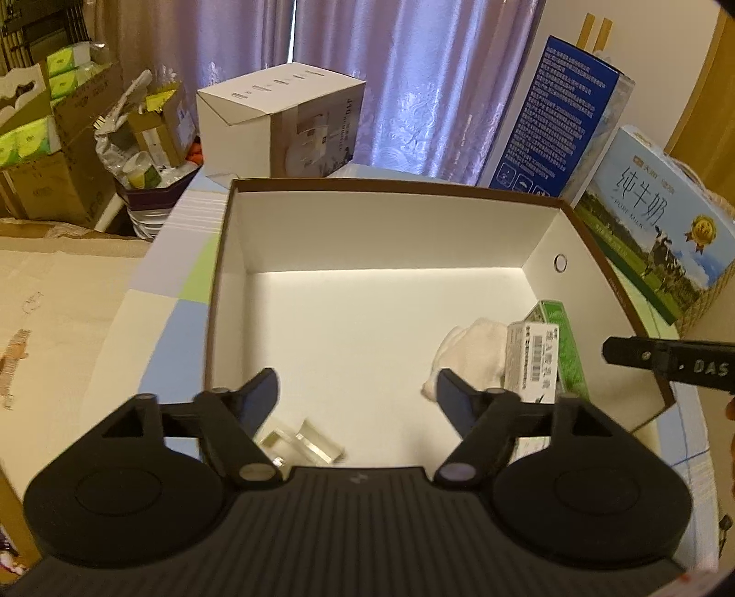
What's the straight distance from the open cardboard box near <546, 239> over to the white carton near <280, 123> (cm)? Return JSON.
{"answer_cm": 32.3}
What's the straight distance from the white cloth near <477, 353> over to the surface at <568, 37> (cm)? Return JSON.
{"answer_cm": 98.2}
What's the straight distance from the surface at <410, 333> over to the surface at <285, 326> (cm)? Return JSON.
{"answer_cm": 11.9}
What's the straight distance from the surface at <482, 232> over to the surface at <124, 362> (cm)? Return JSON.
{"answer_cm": 37.9}
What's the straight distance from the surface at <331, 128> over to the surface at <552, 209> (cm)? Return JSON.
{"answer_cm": 28.3}
